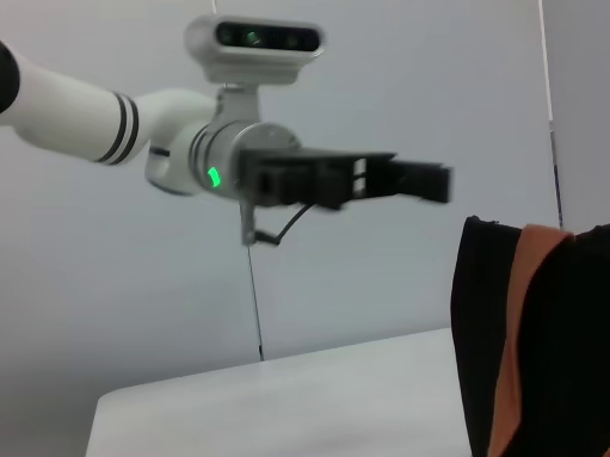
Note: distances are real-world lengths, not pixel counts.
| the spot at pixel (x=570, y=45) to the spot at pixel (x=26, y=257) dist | 678 millimeters |
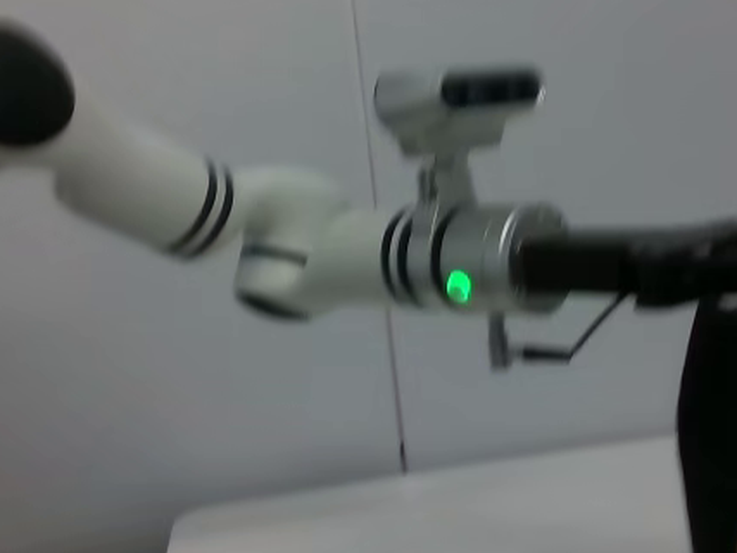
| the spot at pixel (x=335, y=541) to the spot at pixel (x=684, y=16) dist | 521 millimeters |
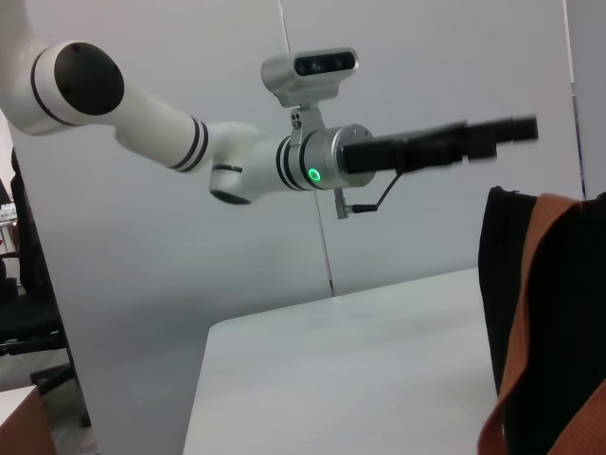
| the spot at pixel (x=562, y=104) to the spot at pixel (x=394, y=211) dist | 294 millimeters |
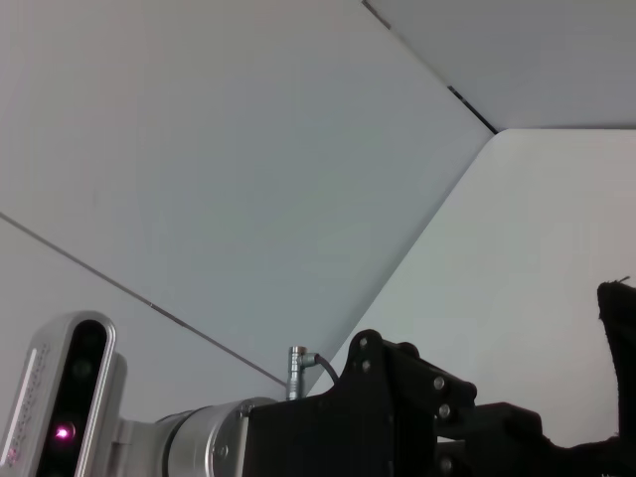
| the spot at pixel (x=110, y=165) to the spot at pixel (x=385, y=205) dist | 313 millimeters |
